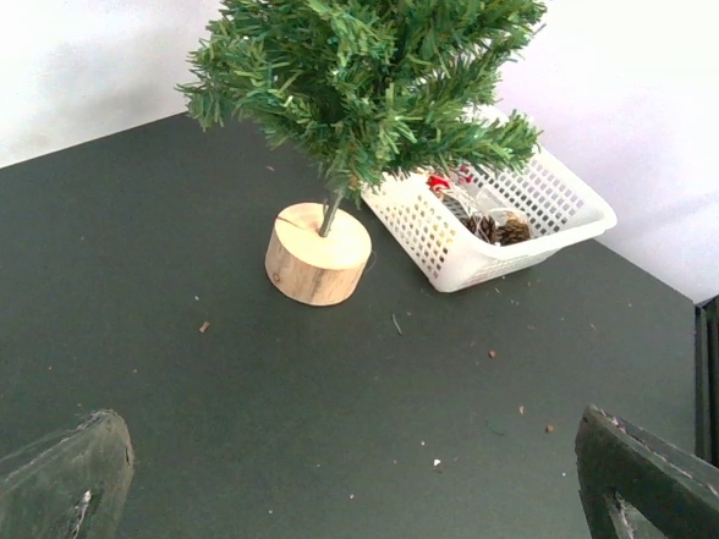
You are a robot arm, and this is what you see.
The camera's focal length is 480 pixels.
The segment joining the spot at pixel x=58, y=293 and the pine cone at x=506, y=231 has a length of 48.6 cm.
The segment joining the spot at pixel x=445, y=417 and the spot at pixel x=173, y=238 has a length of 30.4 cm.
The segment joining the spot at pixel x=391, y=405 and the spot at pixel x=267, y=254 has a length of 18.5 cm.
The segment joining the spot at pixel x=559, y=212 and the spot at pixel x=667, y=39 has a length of 28.3 cm.
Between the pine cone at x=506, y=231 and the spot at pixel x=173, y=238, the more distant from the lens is the pine cone at x=506, y=231.
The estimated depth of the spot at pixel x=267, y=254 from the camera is 46.9 cm.
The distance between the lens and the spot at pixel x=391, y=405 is 41.3 cm.
